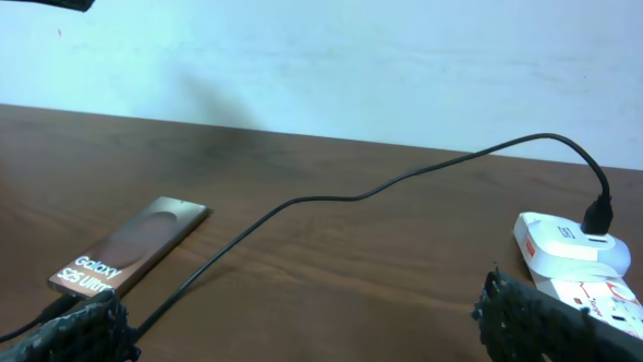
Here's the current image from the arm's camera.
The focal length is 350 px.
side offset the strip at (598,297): 0.243 meters right
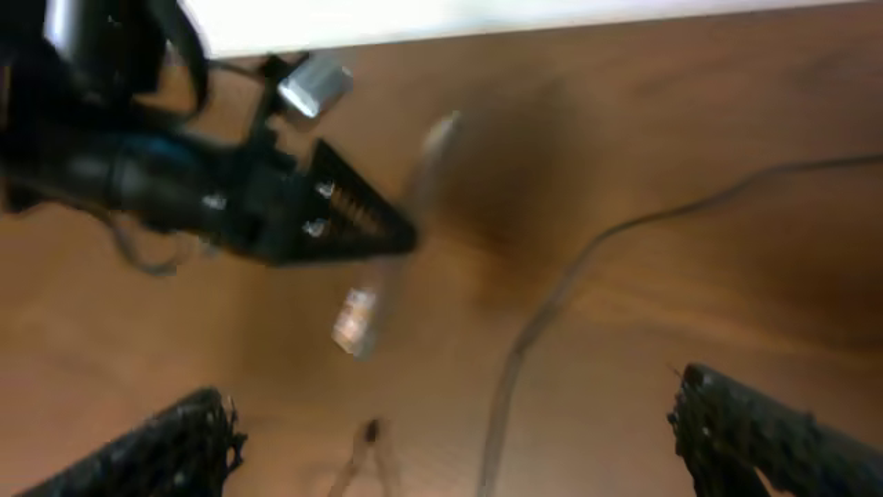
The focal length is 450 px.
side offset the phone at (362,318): 0.046 meters left
